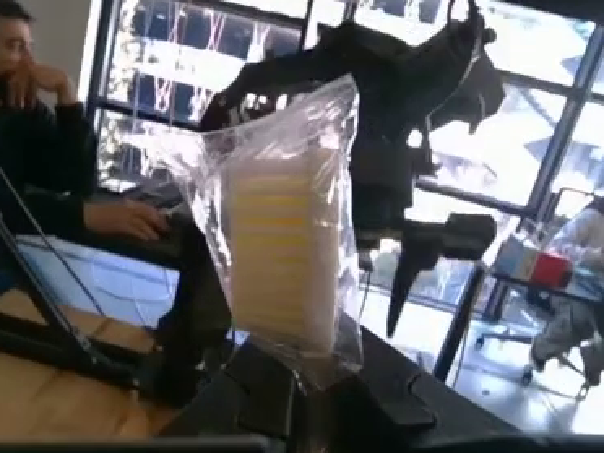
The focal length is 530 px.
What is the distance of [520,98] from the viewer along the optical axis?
11.464ft

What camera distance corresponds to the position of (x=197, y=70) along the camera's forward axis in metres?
3.48

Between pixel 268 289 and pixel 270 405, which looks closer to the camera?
pixel 270 405

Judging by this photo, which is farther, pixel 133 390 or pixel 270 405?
pixel 133 390

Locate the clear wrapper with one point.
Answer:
(284, 354)

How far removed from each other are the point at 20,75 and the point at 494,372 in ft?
9.59

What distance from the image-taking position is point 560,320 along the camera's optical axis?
9.705 feet

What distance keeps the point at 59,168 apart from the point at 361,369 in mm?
1322

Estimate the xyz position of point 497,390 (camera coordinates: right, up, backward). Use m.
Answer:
(1.063, -0.898, -2.941)

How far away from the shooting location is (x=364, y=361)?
0.08 m

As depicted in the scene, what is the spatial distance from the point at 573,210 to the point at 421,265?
128.38 inches

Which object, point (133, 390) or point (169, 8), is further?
point (169, 8)

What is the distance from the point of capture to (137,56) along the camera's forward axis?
3.46 meters

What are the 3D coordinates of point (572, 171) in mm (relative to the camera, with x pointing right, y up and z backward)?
(1761, 360, -3578)

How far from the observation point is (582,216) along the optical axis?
2.98 metres

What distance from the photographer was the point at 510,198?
143.36 inches

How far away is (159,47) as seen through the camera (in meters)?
3.45

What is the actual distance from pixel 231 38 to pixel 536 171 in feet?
7.20

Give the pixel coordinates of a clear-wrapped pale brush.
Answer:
[283, 234]
